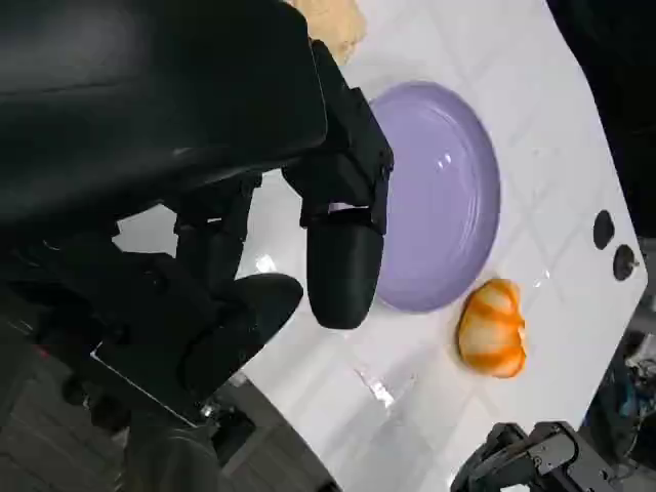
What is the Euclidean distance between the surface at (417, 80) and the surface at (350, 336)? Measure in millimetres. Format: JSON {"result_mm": 233}
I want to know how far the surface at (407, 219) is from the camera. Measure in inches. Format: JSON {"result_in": 14.0}
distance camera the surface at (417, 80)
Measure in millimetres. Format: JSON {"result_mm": 358}
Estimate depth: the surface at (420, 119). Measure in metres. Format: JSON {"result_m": 0.351}
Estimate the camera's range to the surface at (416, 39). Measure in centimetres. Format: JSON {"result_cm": 35.3}
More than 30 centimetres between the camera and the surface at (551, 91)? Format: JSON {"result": true}
